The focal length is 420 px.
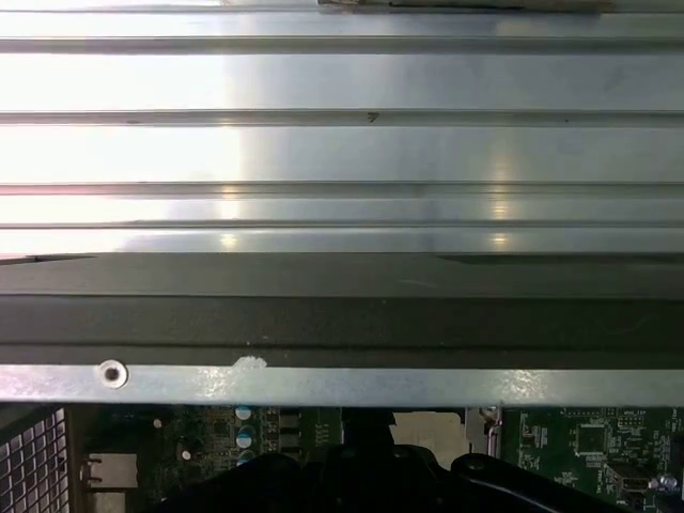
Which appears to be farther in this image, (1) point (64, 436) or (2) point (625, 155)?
(2) point (625, 155)

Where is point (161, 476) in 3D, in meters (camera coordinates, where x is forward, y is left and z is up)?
(0.228, 0.098, -0.117)

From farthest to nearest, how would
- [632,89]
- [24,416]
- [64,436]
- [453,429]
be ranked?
[632,89], [453,429], [64,436], [24,416]

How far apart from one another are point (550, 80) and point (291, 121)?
0.151m

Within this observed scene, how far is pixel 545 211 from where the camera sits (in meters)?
0.248

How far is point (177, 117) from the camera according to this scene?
9.44 inches

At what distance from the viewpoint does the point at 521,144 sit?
244 mm

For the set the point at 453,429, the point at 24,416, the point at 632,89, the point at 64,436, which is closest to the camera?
the point at 24,416

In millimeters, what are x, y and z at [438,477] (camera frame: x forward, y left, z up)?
(103, -24, -53)

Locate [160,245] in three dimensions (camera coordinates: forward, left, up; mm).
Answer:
(246, 106, 10)

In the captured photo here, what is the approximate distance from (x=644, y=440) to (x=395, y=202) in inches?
7.45

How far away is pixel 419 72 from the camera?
0.241 m

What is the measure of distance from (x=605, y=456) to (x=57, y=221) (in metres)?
0.332

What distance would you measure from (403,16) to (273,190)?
0.124 meters

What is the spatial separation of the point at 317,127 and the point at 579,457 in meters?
0.234

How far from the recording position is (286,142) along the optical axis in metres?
0.244

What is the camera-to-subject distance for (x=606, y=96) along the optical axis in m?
0.241

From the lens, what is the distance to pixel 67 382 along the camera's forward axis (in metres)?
0.070

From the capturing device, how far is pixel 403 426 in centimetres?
21.9

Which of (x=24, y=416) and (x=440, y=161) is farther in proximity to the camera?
(x=440, y=161)

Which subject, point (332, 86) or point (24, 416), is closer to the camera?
point (24, 416)

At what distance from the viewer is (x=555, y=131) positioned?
243 millimetres
